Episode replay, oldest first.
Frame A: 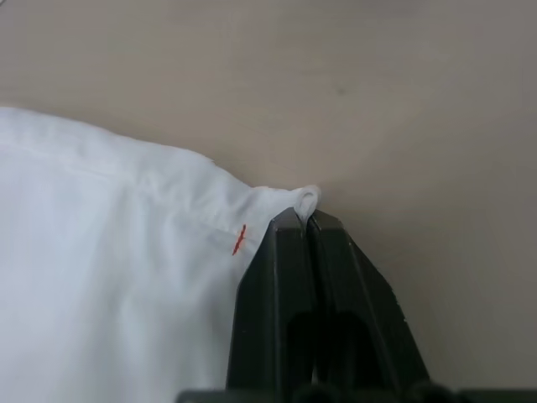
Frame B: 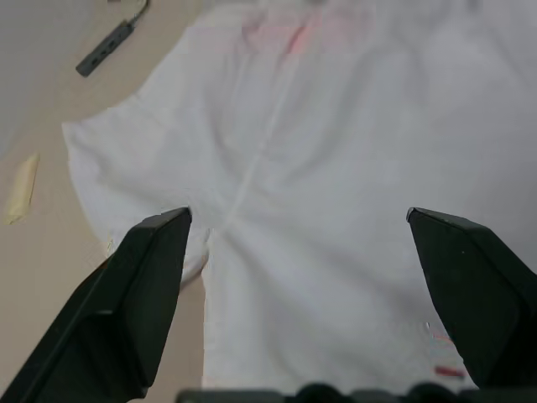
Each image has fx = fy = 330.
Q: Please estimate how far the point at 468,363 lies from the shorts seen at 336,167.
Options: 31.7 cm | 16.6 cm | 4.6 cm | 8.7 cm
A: 16.6 cm
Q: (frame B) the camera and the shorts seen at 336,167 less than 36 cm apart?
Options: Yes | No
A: Yes
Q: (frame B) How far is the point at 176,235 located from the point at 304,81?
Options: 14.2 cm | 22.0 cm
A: 22.0 cm
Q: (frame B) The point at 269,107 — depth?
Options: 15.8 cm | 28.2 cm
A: 28.2 cm
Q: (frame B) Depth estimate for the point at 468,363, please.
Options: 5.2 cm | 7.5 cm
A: 7.5 cm
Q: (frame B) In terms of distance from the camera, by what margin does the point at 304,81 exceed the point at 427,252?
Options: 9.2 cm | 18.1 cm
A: 18.1 cm
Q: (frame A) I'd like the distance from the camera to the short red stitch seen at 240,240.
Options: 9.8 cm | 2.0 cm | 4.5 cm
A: 9.8 cm
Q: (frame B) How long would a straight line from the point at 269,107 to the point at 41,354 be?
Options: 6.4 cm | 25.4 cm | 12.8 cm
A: 25.4 cm
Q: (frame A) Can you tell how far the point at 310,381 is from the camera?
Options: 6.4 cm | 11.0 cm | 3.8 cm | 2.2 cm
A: 6.4 cm
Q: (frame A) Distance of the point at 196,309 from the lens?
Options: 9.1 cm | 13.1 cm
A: 9.1 cm
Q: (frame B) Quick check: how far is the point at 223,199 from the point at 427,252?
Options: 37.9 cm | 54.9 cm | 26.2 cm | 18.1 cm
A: 18.1 cm
